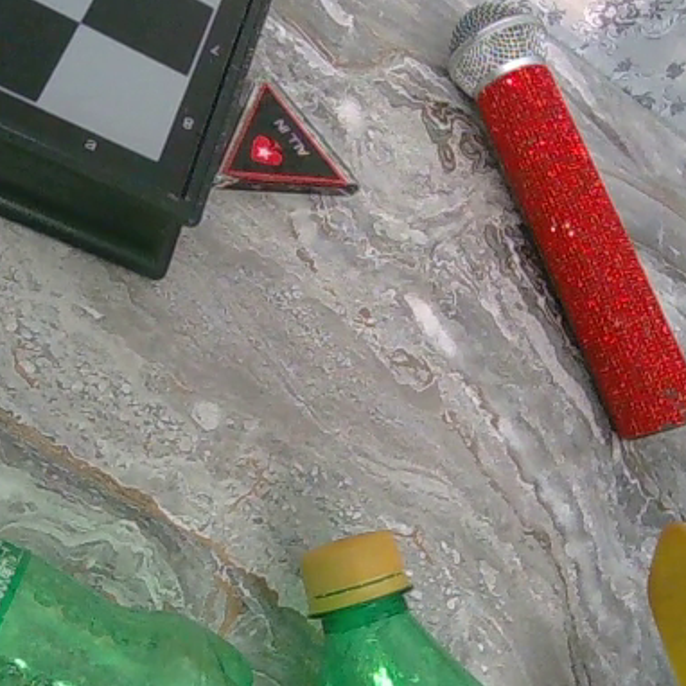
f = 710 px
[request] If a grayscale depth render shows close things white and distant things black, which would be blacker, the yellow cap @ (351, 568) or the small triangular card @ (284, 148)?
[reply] the small triangular card
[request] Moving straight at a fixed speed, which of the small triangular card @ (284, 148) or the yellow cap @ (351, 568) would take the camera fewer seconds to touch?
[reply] the yellow cap
